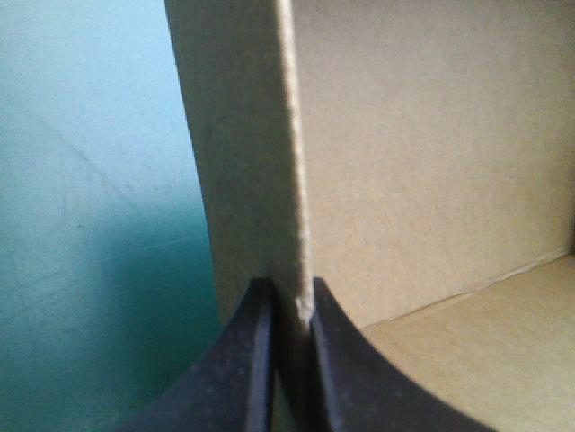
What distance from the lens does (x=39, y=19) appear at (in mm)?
319

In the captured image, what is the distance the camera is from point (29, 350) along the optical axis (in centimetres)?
26.5

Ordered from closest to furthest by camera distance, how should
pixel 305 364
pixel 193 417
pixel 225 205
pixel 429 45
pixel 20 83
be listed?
pixel 193 417 < pixel 305 364 < pixel 225 205 < pixel 429 45 < pixel 20 83

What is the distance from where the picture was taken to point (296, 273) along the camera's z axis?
0.316 ft

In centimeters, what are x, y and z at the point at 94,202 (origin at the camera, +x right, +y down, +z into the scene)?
(-12.9, 0.6, 30.4)

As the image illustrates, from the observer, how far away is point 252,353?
8.1cm

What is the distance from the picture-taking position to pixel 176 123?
1.139 feet

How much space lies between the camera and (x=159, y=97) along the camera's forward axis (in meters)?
0.346

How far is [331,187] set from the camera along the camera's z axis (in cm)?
19.1

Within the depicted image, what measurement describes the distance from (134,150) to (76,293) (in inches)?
4.17

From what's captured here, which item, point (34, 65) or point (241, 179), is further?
point (34, 65)

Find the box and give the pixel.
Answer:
(431, 161)

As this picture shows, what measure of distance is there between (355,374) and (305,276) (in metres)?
0.027

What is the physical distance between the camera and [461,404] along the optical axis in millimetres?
182

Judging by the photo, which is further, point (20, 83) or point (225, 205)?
point (20, 83)

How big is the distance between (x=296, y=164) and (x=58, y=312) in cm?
24.9

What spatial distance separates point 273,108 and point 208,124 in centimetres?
5.1

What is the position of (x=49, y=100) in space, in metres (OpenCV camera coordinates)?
(-0.161, -0.064, 0.309)
